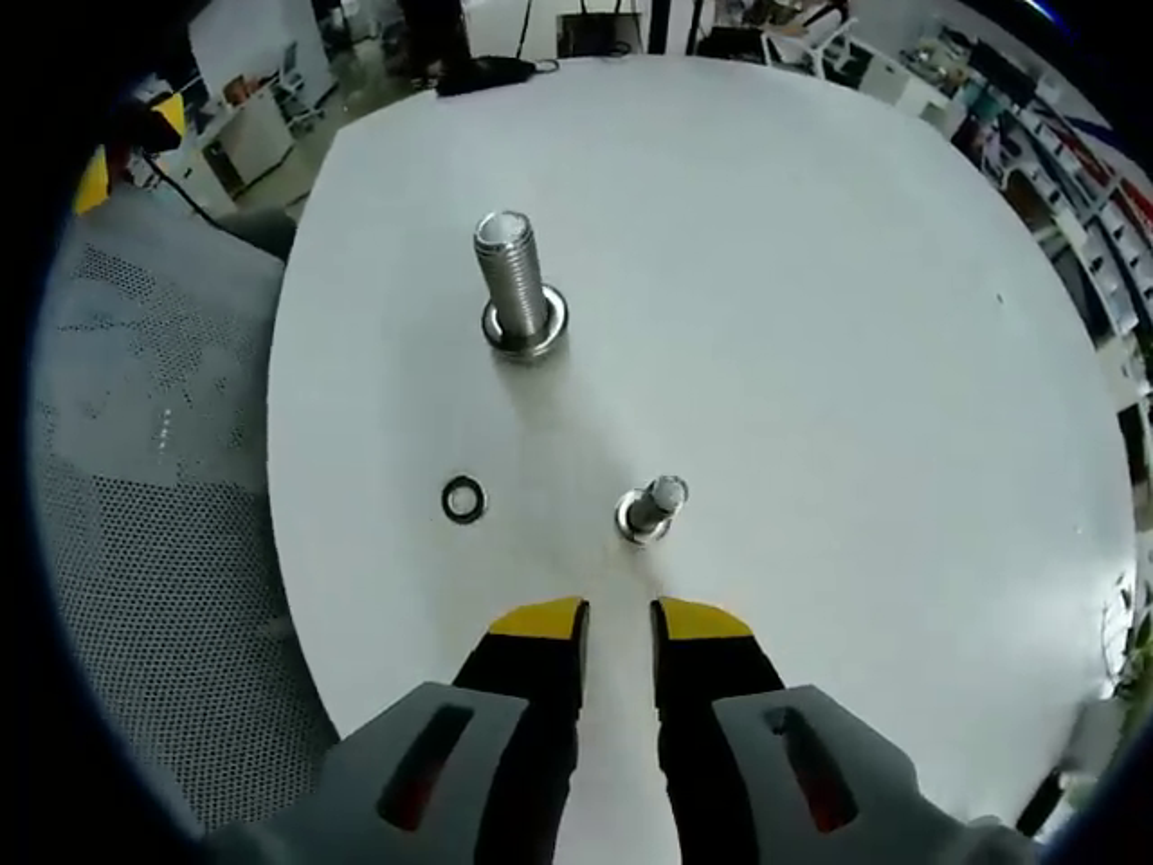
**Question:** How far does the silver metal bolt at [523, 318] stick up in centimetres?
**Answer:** ~6.7 centimetres.

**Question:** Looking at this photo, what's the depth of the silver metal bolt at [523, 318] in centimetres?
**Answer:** ~13.7 centimetres.

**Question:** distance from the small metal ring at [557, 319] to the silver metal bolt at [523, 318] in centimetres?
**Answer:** ~1.9 centimetres.

